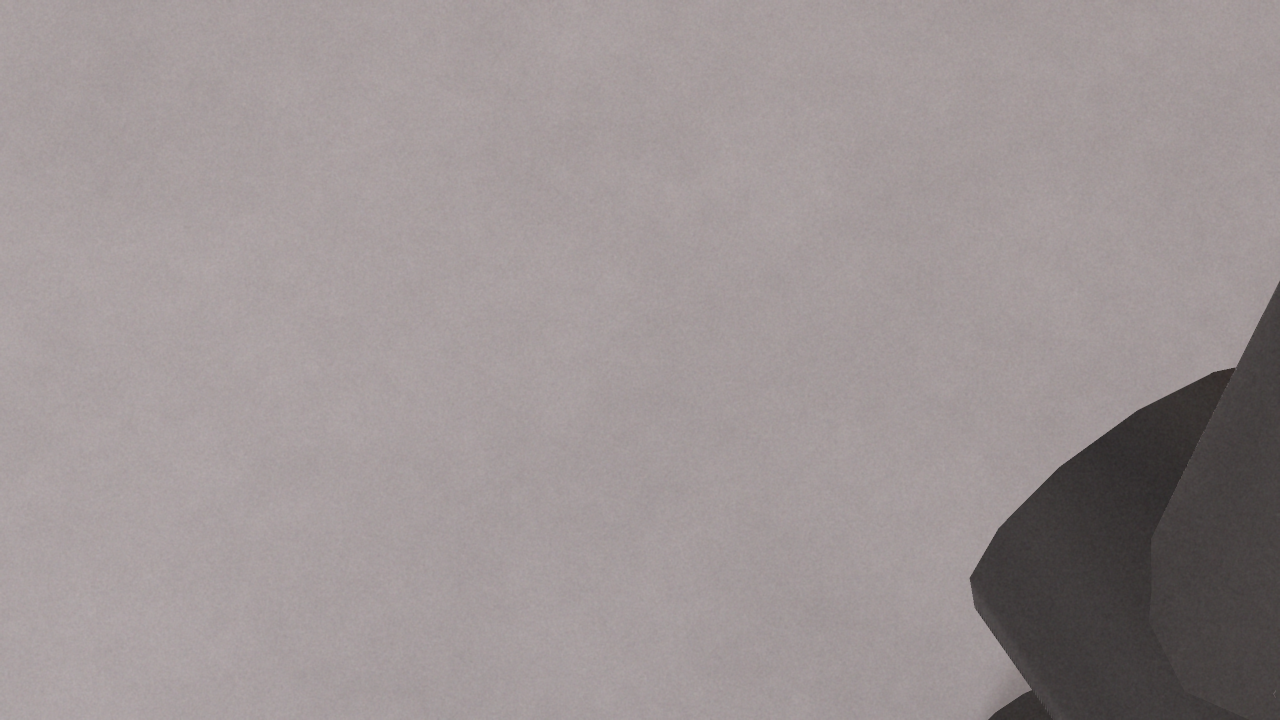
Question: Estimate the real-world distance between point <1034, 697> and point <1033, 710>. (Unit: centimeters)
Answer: 0.4 cm

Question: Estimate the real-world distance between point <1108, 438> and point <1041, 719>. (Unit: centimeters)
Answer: 16.4 cm

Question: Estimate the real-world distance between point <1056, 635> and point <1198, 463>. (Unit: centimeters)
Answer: 6.0 cm

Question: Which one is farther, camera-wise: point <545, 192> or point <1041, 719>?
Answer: point <545, 192>

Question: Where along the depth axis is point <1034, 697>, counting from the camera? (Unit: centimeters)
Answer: 56.8 cm

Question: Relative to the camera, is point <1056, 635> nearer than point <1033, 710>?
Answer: yes

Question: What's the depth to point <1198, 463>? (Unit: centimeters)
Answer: 38.2 cm

